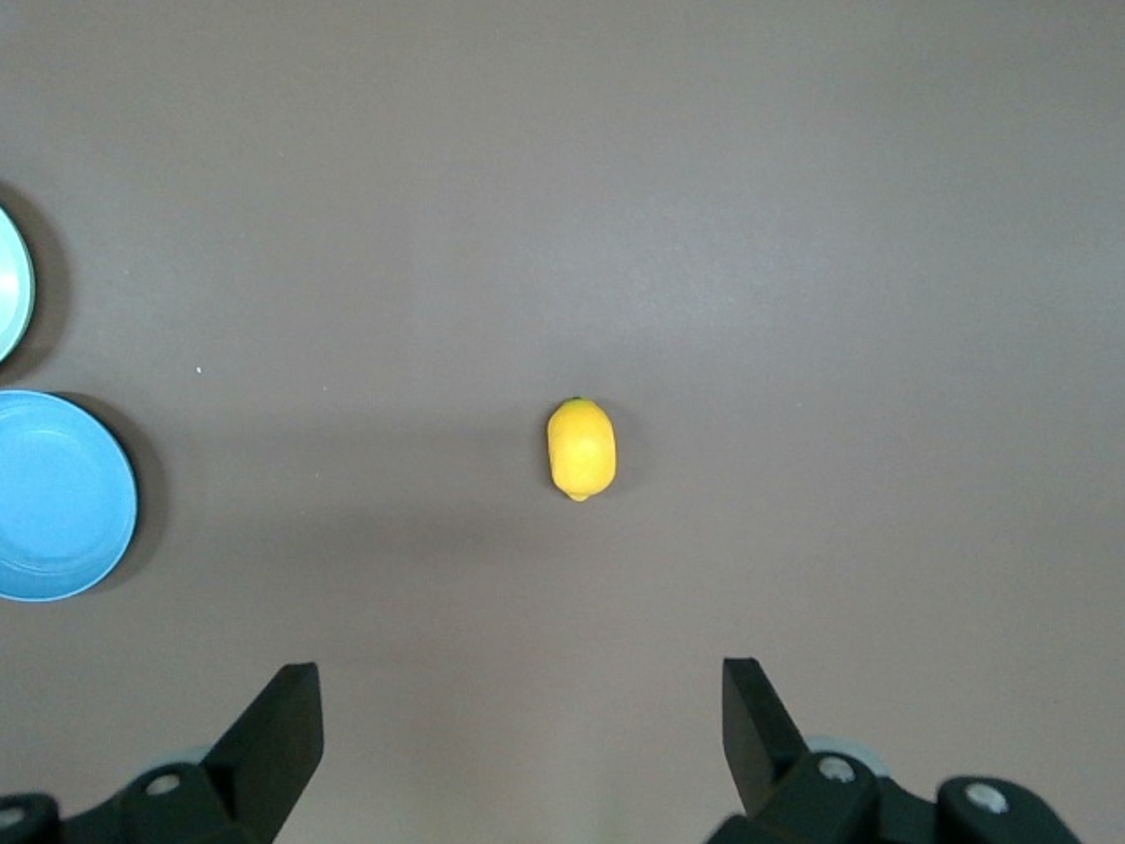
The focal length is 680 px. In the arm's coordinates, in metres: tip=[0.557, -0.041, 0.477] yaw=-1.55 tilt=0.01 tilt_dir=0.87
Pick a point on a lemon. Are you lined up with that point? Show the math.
Lemon: pixel (580, 445)
Where the gripper would land: (555, 440)
Error right in the picture ≈ 0.022 m
Error up in the picture ≈ -0.003 m
Picture right, in the arm's axes = (cos(yaw), sin(yaw)) = (cos(-1.55), sin(-1.55)) = (0.021, -1.000)
Picture up, in the arm's axes = (-sin(yaw), cos(yaw)) = (1.000, 0.021)
Move = error right * picture right + error up * picture up = 0.022 * (0.021, -1.000) + (-0.003) * (1.000, 0.021) = (-0.003, -0.022) m
New position = tip + move = (0.557, -0.041) + (-0.003, -0.022) = (0.554, -0.063) m
Distance to move = sqrt((-0.003)^2 + (-0.022)^2) = 0.022 m
Lined up (within 0.02 m)? 0.022 >= 0.02, so no
